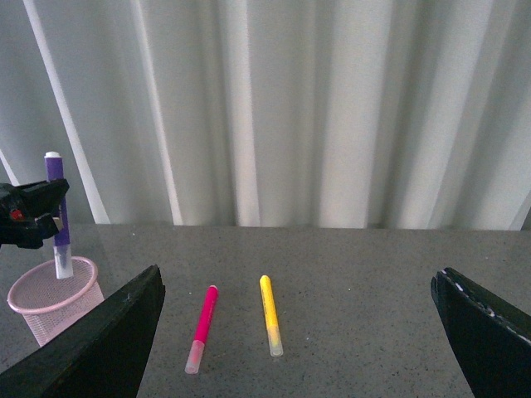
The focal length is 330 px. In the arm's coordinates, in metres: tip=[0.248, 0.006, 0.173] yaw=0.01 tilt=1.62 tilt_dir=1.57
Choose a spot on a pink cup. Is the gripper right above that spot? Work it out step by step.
Pink cup: at (46, 318)
Where the gripper would land: below the picture
Offset right in the picture ≈ -0.234 m
Offset up in the picture ≈ 0.161 m
Picture right, in the arm's axes = (cos(yaw), sin(yaw)) = (cos(0.01), sin(0.01)) = (1.000, 0.010)
Picture up, in the arm's axes = (-sin(yaw), cos(yaw)) = (-0.010, 1.000)
Move = offset right * picture right + offset up * picture up = -0.234 * (1.000, 0.010) + 0.161 * (-0.010, 1.000) = (-0.236, 0.159) m
New position = tip + move = (0.248, 0.006) + (-0.236, 0.159) = (0.012, 0.165) m
Distance to move = sqrt((-0.236)^2 + 0.159^2) = 0.285 m
Lined up (within 0.02 m)? 0.285 >= 0.02, so no
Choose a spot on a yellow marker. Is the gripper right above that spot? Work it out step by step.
Yellow marker: at (271, 315)
Where the gripper would land: below the picture
Offset right in the picture ≈ -0.008 m
Offset up in the picture ≈ 0.245 m
Picture right, in the arm's axes = (cos(yaw), sin(yaw)) = (cos(0.01), sin(0.01)) = (1.000, 0.010)
Picture up, in the arm's axes = (-sin(yaw), cos(yaw)) = (-0.010, 1.000)
Move = offset right * picture right + offset up * picture up = -0.008 * (1.000, 0.010) + 0.245 * (-0.010, 1.000) = (-0.010, 0.245) m
New position = tip + move = (0.248, 0.006) + (-0.010, 0.245) = (0.238, 0.251) m
Distance to move = sqrt((-0.010)^2 + 0.245^2) = 0.245 m
Lined up (within 0.02 m)? 0.245 >= 0.02, so no
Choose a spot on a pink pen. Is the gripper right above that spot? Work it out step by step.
Pink pen: at (201, 327)
Where the gripper would land: below the picture
Offset right in the picture ≈ -0.099 m
Offset up in the picture ≈ 0.227 m
Picture right, in the arm's axes = (cos(yaw), sin(yaw)) = (cos(0.01), sin(0.01)) = (1.000, 0.010)
Picture up, in the arm's axes = (-sin(yaw), cos(yaw)) = (-0.010, 1.000)
Move = offset right * picture right + offset up * picture up = -0.099 * (1.000, 0.010) + 0.227 * (-0.010, 1.000) = (-0.101, 0.226) m
New position = tip + move = (0.248, 0.006) + (-0.101, 0.226) = (0.147, 0.232) m
Distance to move = sqrt((-0.101)^2 + 0.226^2) = 0.248 m
Lined up (within 0.02 m)? 0.248 >= 0.02, so no
